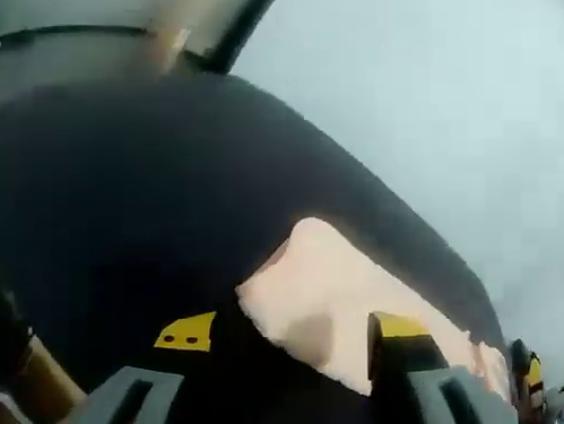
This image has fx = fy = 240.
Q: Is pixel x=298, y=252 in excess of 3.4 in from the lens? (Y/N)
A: Y.
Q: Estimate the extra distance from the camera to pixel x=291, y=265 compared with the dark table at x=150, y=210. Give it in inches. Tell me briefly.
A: 1.4 in behind.
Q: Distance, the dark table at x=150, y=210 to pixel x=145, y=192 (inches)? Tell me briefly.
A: It comes to 0.7 in.
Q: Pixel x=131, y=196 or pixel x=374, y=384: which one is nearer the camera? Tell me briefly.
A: Looks like pixel x=374, y=384.
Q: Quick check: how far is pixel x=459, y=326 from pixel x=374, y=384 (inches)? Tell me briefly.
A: ~14.7 in
